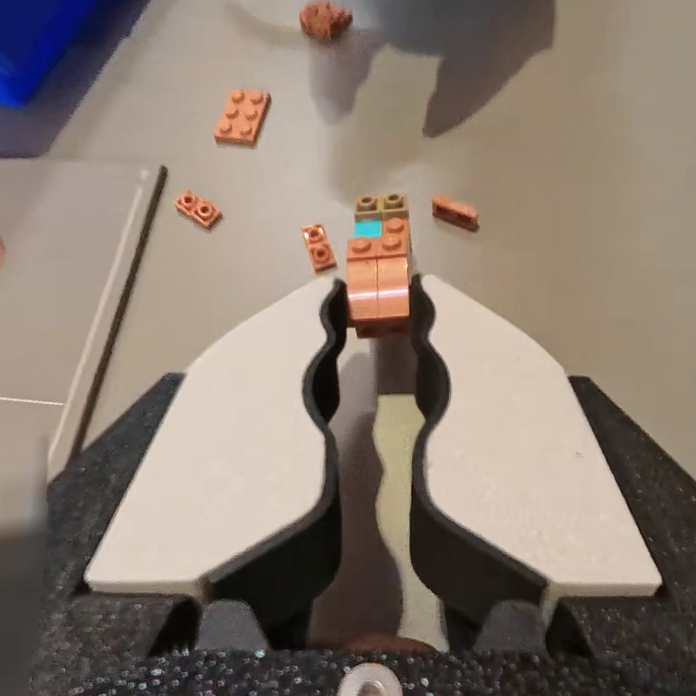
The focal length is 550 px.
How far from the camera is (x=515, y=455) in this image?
0.078 meters

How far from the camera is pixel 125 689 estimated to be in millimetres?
52

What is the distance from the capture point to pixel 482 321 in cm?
10.6

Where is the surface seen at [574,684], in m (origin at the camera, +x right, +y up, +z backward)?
(0.021, -0.031, -0.050)

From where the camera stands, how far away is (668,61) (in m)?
0.198

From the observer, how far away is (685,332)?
0.161 metres

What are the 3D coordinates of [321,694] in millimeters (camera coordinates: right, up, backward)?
(-2, -31, -51)

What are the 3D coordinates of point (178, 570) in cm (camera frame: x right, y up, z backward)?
(-1.9, -2.5, -6.6)

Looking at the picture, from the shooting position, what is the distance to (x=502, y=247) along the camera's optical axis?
180mm

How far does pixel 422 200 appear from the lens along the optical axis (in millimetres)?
191

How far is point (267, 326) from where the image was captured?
10.7cm

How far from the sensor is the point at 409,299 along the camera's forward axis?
134 millimetres
